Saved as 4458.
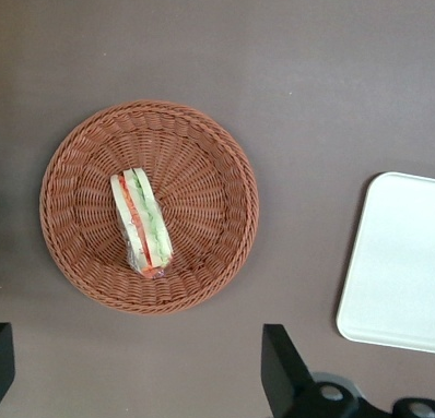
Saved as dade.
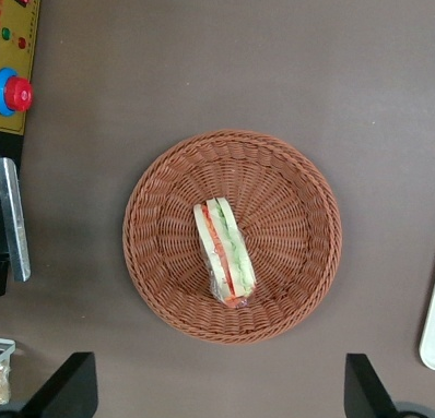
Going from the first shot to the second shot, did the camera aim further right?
no
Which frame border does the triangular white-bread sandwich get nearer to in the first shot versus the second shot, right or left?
left
